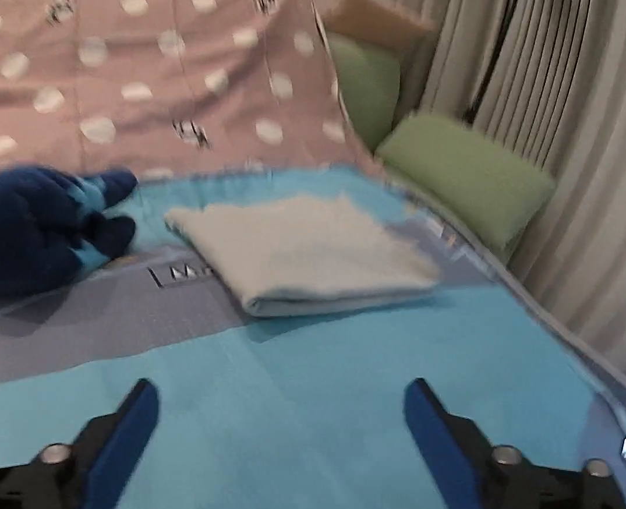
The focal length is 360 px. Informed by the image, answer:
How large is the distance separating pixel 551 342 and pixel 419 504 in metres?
0.42

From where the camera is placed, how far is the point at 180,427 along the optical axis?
168mm

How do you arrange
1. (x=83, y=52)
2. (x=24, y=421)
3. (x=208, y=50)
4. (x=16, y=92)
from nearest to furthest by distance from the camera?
(x=24, y=421), (x=16, y=92), (x=83, y=52), (x=208, y=50)

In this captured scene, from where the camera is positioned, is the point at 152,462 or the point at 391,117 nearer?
the point at 152,462

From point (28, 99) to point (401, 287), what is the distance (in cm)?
80.5

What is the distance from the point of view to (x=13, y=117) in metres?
0.49

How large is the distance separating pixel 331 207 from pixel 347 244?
0.350 feet

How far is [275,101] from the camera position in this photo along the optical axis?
88.5cm

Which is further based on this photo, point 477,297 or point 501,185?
point 501,185

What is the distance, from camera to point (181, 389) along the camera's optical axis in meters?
0.19

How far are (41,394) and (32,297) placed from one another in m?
0.10

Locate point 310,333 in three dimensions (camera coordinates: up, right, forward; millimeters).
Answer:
(-58, -1, 260)

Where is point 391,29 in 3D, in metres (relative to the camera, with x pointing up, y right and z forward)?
(0.832, 0.308, 1.112)

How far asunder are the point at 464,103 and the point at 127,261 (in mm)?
1319

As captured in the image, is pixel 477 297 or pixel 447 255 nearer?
pixel 477 297

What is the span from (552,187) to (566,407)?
0.77m

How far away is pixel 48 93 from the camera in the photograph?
563 millimetres

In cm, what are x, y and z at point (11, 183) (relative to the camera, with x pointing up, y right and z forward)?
(5.6, -20.8, 18.1)

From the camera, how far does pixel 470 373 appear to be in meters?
0.27

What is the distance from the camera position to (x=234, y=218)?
1.182 ft

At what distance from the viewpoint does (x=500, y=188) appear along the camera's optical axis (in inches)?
35.13

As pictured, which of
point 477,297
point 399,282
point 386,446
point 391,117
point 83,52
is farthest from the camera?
point 391,117

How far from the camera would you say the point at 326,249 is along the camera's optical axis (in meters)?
0.34
